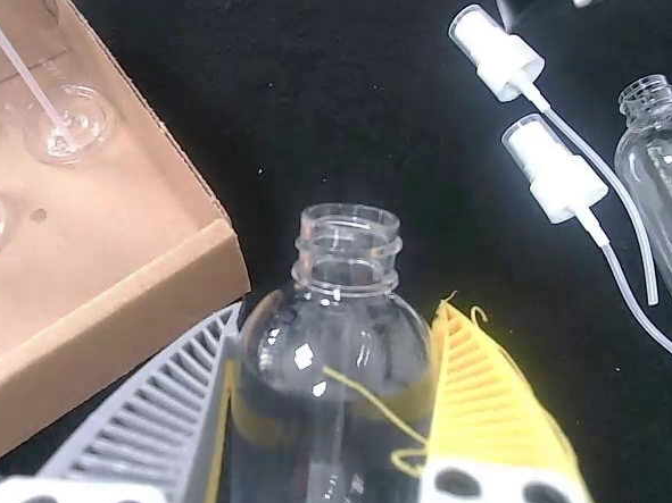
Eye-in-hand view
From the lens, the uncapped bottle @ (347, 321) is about 110 mm away.
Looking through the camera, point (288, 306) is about 115 mm away.
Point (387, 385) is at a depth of 105 mm.
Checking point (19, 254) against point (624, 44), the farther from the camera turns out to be point (624, 44).
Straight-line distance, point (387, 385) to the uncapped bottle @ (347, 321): 15 mm.
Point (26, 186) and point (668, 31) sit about 335 mm from each other.
